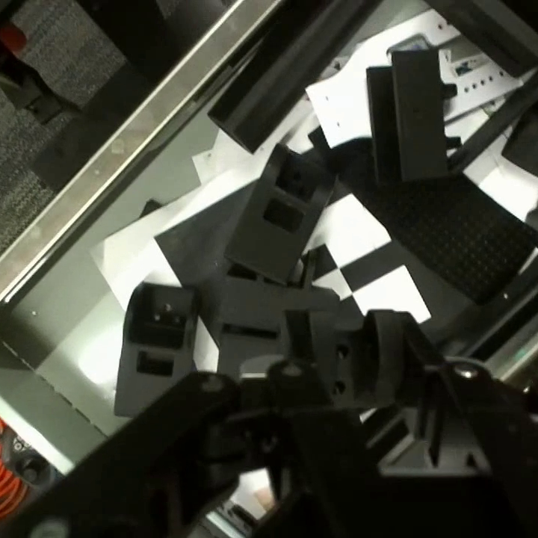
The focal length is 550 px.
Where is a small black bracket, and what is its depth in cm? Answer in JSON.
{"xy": [158, 363], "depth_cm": 35.2}
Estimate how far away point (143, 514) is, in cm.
8.8
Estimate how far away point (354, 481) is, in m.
0.08
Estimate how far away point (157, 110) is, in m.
0.31
